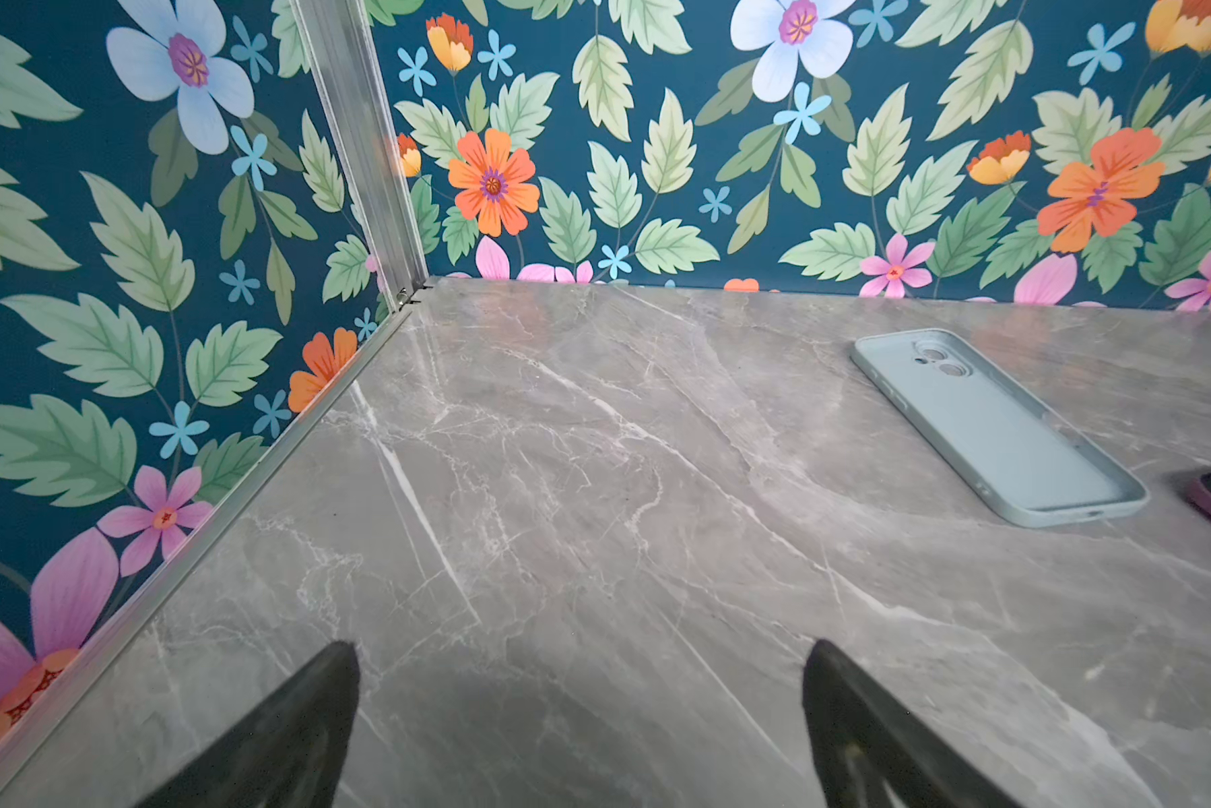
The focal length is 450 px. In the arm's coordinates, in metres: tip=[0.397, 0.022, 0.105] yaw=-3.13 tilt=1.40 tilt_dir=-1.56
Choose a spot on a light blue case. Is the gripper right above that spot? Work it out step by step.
Light blue case: at (1037, 470)
Going straight down, the gripper lands: below the picture
Offset right in the picture ≈ 0.259 m
Offset up in the picture ≈ 0.135 m
Picture right, in the arm's axes = (cos(yaw), sin(yaw)) = (cos(-3.13), sin(-3.13)) = (-1.000, -0.012)
Picture up, in the arm's axes = (-sin(yaw), cos(yaw)) = (0.012, -1.000)
Move = offset right · picture right + offset up · picture up = 0.259 · (-1.000, -0.012) + 0.135 · (0.012, -1.000) = (-0.257, -0.138) m
New position = tip + move = (0.397, 0.022) + (-0.257, -0.138) = (0.140, -0.116) m
Length of the move = √((-0.257)² + (-0.138)²) = 0.292 m
Lined up (within 0.02 m)? 0.292 ≥ 0.02, so no
